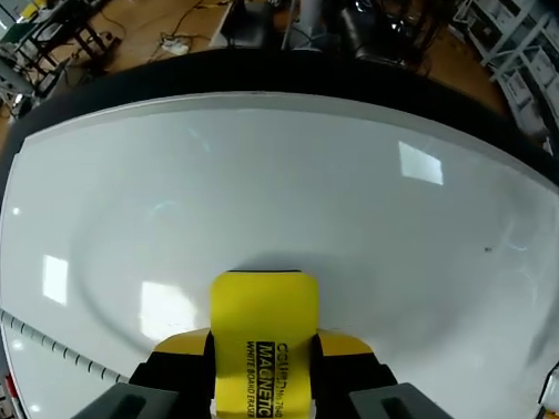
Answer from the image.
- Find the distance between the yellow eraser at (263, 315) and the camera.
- 0.091 m
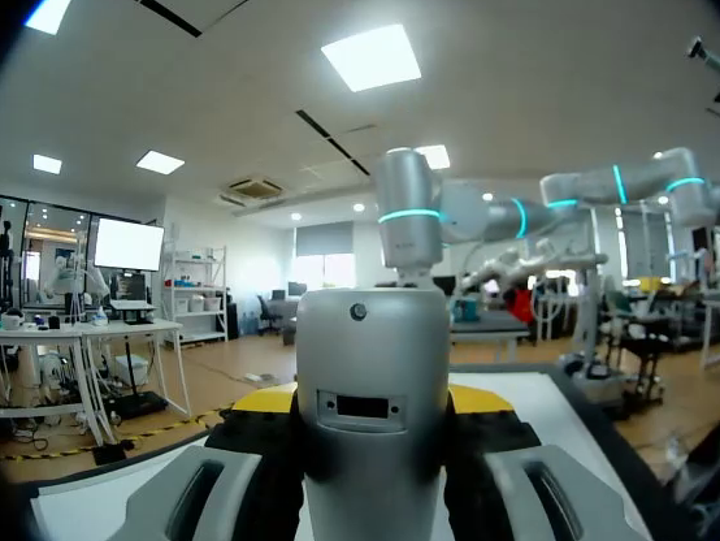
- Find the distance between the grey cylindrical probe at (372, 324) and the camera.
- 0.074 m
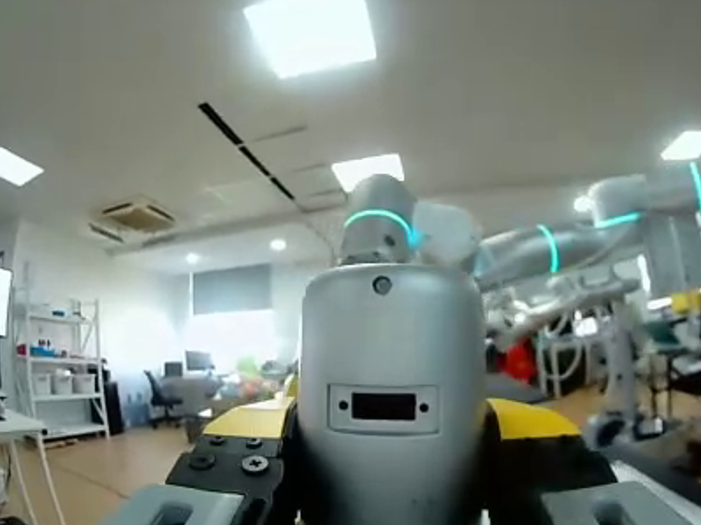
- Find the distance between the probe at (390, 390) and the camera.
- 0.079 m
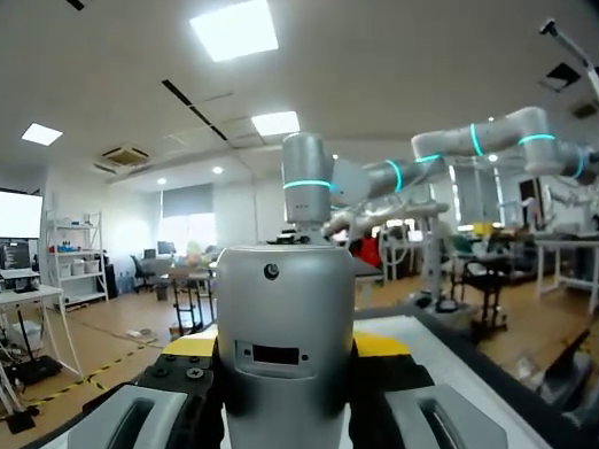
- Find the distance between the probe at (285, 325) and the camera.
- 0.070 m
